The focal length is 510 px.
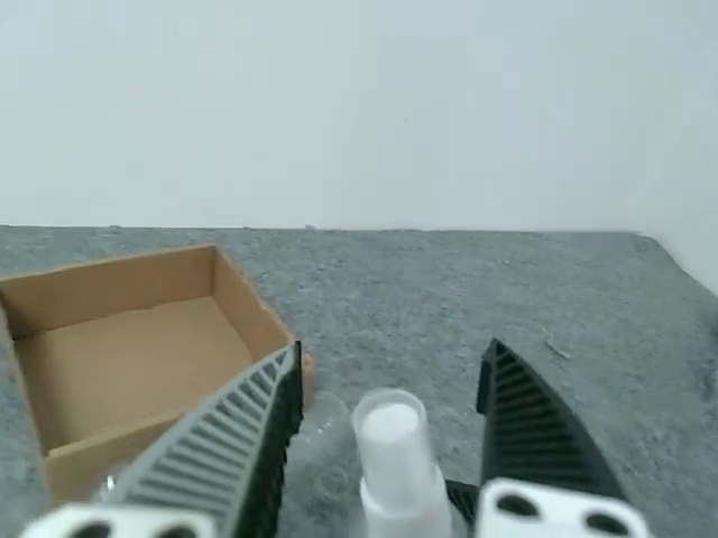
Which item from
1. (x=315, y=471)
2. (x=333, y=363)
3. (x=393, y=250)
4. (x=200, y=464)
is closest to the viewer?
(x=200, y=464)

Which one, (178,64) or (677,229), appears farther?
(677,229)

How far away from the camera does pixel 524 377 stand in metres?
0.105

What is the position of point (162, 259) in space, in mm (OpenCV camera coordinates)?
(-172, -14, 446)

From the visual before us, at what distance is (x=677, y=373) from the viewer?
21.21 inches

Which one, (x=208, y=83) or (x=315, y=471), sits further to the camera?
(x=208, y=83)

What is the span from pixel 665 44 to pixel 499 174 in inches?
9.95

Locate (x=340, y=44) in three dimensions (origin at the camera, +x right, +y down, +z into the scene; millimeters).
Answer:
(-18, -241, 530)

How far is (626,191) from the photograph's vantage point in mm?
804

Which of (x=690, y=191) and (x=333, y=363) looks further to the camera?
(x=690, y=191)

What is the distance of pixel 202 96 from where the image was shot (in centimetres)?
52.3

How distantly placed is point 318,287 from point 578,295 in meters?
0.326

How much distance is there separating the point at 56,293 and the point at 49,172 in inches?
7.34

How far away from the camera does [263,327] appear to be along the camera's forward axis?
422mm

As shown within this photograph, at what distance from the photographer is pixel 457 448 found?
40.9 cm

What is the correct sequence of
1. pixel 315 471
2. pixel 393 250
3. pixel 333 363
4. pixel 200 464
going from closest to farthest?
pixel 200 464 → pixel 315 471 → pixel 333 363 → pixel 393 250

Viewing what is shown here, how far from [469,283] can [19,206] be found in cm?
50.5

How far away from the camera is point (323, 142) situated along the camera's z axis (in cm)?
59.8

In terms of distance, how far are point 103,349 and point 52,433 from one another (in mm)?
83

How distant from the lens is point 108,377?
0.394 meters

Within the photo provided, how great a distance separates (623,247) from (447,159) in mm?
302

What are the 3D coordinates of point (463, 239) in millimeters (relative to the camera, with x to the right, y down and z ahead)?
(143, -48, 679)

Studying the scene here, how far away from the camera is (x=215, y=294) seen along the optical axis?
1.581ft
